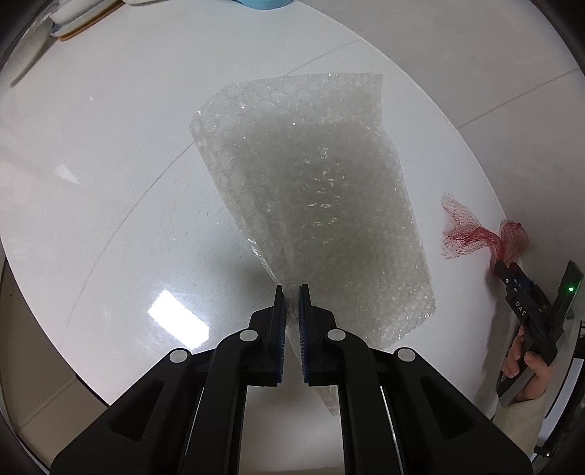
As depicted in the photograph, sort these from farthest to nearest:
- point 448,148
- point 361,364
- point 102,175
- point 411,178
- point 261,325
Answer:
point 448,148 > point 411,178 > point 102,175 > point 261,325 > point 361,364

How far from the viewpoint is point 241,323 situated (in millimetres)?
171

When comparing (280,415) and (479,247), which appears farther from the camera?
(479,247)

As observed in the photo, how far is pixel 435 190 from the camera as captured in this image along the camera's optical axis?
22.2 centimetres

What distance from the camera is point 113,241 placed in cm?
15.1

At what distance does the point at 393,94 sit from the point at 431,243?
0.191 metres

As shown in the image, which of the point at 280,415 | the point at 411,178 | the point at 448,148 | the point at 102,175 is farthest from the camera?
the point at 448,148

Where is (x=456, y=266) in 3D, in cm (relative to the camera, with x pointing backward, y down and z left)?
(-22.6, 3.3, -20.8)

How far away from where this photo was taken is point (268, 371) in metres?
0.065

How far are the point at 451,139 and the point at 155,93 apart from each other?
1.237 feet

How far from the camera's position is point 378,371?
6.4 cm

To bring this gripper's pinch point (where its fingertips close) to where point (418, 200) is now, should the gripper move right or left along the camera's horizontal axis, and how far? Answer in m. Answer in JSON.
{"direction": "right", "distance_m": 0.139}

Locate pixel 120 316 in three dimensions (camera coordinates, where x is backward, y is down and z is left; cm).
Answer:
(-14.8, 6.7, 15.0)

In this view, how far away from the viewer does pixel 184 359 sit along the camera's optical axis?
0.207 feet

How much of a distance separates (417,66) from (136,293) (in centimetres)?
42.5

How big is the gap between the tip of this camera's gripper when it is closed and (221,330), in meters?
0.077

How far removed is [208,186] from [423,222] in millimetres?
216

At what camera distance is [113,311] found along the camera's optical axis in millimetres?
147

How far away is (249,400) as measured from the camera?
0.548 ft

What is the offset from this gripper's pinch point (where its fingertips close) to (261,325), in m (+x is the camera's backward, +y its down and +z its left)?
(0.042, 0.001, 0.012)

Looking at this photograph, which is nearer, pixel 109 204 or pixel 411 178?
pixel 109 204

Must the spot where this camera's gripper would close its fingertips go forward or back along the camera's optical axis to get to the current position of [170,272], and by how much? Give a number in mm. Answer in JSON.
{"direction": "forward", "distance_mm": 31}

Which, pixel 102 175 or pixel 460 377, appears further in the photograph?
pixel 460 377

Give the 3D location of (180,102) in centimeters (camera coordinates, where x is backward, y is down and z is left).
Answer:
(-16.7, -13.2, 10.6)

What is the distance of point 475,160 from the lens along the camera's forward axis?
0.825ft

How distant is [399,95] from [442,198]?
0.144 meters

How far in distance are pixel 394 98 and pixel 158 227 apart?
0.976 feet
